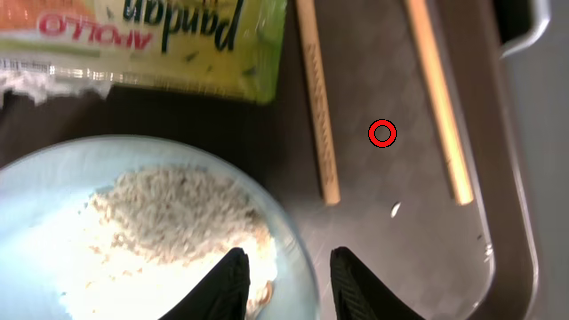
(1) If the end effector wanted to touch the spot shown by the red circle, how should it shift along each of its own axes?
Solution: Right by 4.6 cm, up by 2.3 cm and forward by 5.8 cm.
